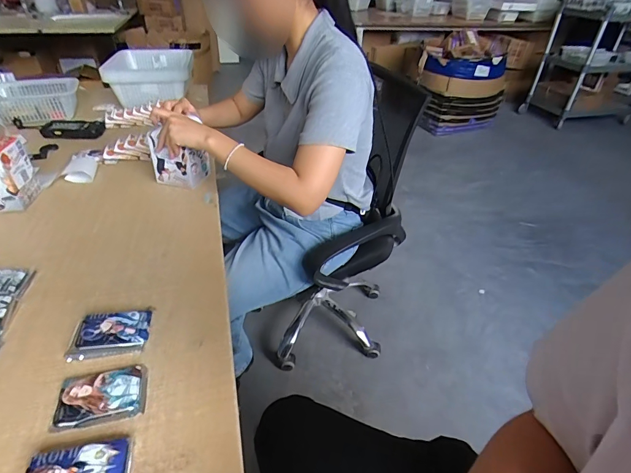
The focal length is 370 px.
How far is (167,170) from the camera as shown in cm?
80.5

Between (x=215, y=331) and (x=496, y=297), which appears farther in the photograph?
(x=496, y=297)

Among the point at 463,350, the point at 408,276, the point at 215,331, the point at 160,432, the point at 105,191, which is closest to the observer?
the point at 160,432

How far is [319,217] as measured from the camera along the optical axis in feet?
3.199

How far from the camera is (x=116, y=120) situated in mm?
1079

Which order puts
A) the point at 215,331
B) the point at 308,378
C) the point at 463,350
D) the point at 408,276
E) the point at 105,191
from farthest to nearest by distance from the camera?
the point at 408,276 → the point at 463,350 → the point at 308,378 → the point at 105,191 → the point at 215,331

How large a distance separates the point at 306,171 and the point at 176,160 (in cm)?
28.8

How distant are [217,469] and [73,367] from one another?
22.6 centimetres

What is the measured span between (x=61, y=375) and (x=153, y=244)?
25.8 cm

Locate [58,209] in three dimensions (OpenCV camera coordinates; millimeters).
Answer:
(-507, -54, 730)

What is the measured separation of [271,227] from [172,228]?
1.152ft

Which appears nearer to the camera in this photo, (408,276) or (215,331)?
(215,331)

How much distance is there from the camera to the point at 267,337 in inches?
60.29

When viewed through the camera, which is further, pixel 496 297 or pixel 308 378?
pixel 496 297

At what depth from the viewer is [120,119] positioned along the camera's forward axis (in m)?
1.080

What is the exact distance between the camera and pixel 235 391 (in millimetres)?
442

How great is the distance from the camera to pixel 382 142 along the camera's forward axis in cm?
103.6

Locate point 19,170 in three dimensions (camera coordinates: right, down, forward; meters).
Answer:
(-0.572, -0.129, 0.716)

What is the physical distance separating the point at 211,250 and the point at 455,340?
3.770ft

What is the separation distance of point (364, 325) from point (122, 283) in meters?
0.985

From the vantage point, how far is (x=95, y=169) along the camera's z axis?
84.6 cm

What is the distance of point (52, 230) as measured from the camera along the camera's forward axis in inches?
26.45

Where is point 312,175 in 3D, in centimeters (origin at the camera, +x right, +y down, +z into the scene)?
(-0.6, -11.7, 71.0)
